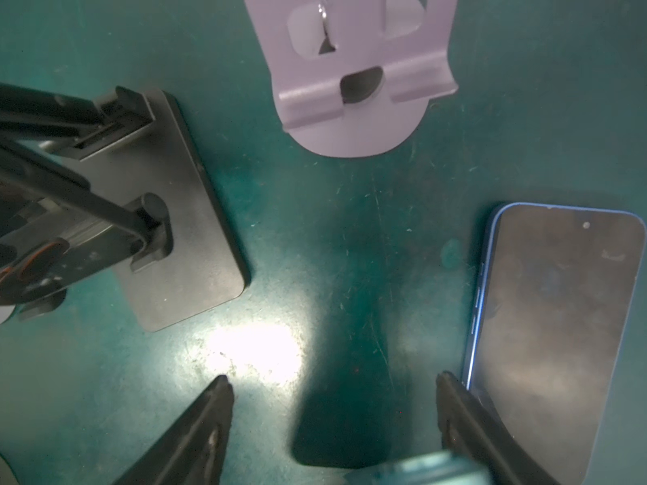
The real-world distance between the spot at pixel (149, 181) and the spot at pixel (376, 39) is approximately 13.5 centimetres.
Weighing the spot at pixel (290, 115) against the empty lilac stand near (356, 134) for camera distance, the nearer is the spot at pixel (290, 115).
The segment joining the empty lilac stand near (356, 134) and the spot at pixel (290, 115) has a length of 5.7 centimetres.
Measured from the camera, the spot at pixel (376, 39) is 8.2 centimetres away.
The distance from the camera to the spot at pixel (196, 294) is 15.9 centimetres.
